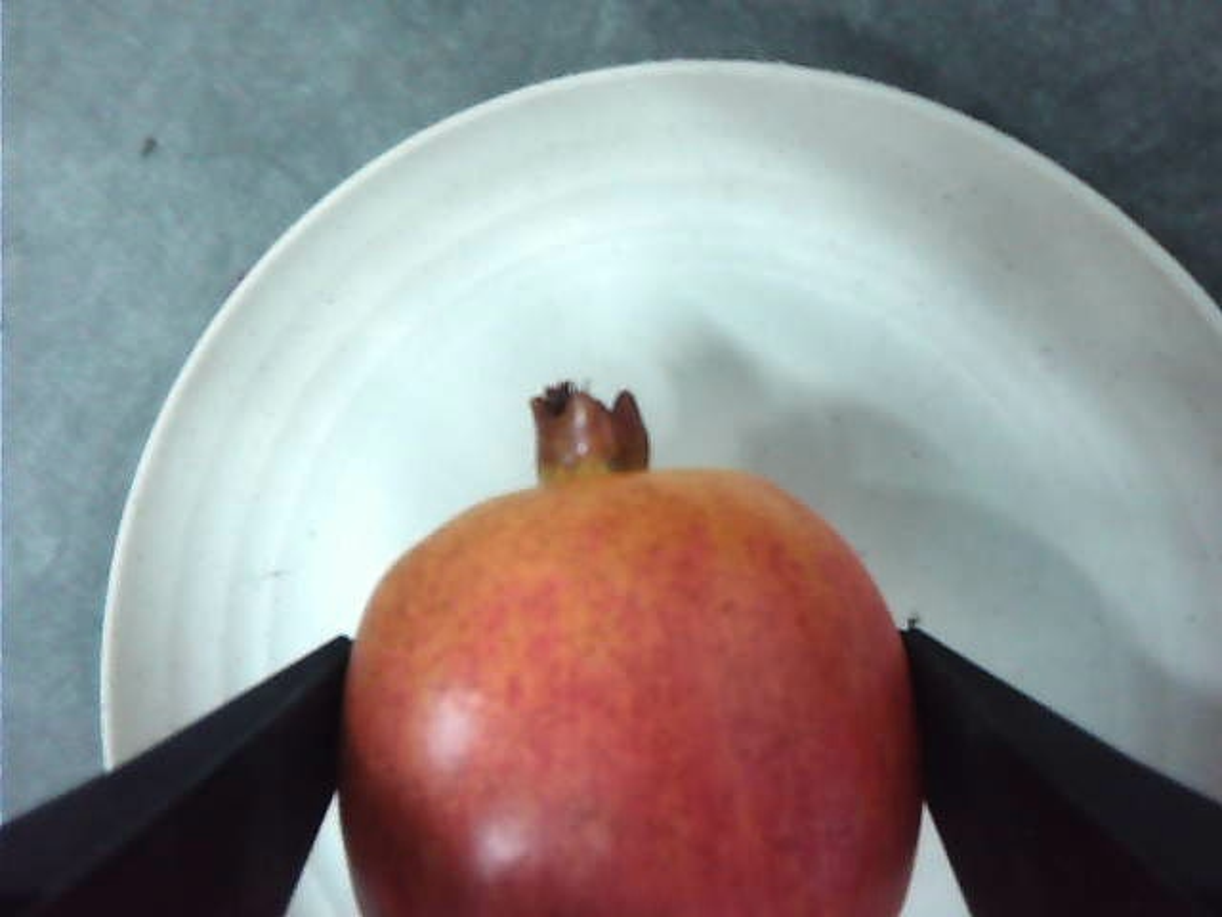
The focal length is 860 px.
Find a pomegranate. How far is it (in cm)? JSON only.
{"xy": [631, 702], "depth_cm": 8.3}
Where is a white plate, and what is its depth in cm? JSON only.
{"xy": [860, 300], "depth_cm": 15.0}
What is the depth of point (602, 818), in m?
0.079
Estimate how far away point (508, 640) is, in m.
0.088
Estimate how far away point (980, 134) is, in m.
0.127
